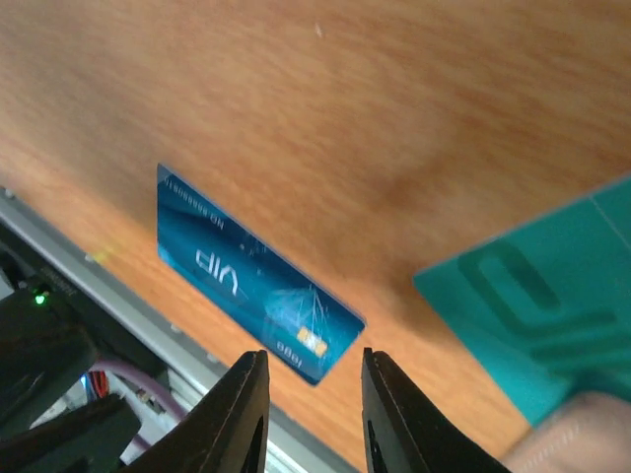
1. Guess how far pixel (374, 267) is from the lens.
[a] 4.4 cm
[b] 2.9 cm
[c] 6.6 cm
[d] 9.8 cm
d
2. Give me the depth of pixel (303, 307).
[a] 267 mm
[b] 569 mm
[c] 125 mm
c
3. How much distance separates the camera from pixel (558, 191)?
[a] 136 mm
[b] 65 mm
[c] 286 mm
b
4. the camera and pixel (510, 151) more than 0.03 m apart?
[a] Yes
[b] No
a
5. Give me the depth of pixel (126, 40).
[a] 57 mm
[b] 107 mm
b
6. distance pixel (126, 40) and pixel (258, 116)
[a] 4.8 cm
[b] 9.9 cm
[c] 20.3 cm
a
